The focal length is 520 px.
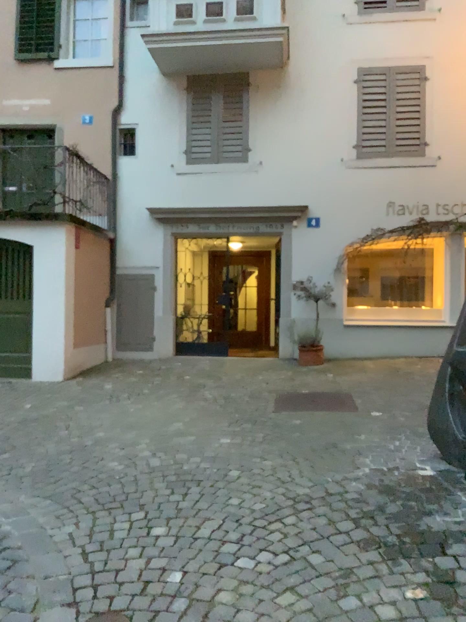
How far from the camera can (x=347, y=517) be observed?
2.82 metres

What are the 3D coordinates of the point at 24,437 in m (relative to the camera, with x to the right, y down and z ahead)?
(-1.85, 1.18, 4.61)

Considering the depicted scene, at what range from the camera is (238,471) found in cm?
363

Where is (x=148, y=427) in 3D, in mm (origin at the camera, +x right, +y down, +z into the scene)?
(-779, 1144, 4809)

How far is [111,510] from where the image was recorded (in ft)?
10.3

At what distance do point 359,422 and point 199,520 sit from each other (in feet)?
6.91

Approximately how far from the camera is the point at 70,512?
10.3ft

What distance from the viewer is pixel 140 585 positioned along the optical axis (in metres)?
2.37

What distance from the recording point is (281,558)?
2475 millimetres

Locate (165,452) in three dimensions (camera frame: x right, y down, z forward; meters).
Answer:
(-0.53, 1.18, 4.14)

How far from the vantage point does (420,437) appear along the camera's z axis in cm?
405

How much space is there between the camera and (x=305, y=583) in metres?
2.28

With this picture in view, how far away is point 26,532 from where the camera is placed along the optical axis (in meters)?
2.92

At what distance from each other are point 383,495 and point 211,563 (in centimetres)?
114
